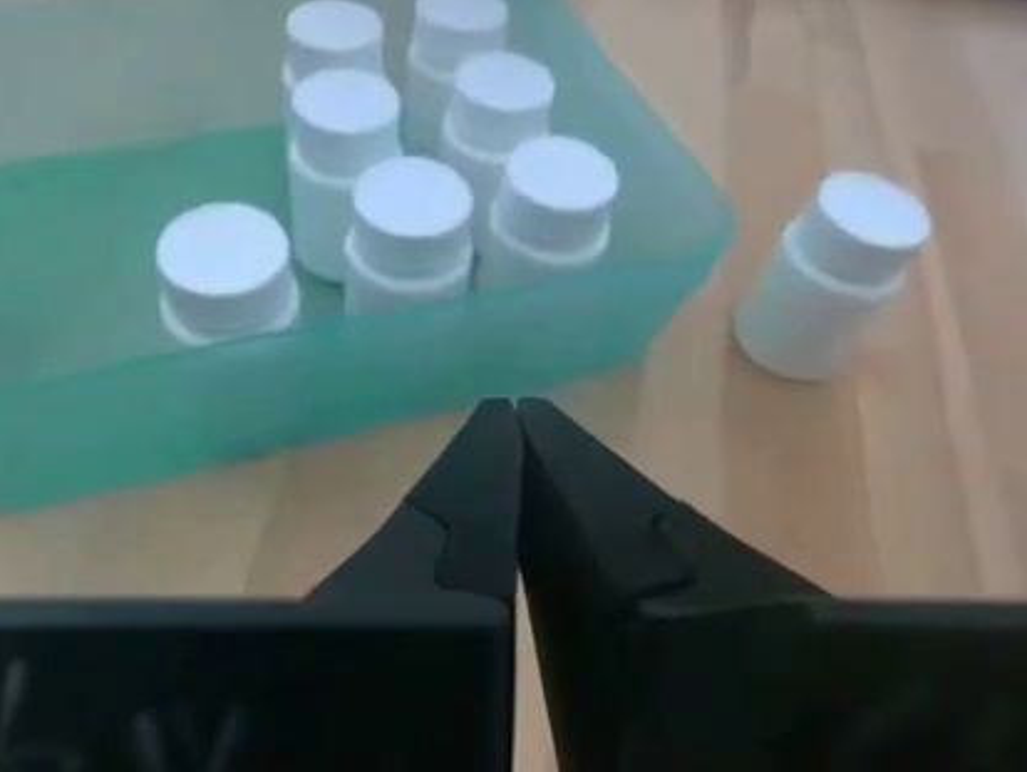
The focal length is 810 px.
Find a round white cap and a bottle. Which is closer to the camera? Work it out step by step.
Round white cap: at (502, 98), depth ~ 27.8 cm
Bottle: at (857, 237), depth ~ 25.1 cm
Compare the depths: 25.1 < 27.8
Answer: bottle
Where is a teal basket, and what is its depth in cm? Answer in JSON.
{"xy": [78, 110], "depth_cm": 33.5}
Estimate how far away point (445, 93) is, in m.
0.318
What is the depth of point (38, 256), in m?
0.308
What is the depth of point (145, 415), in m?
0.220
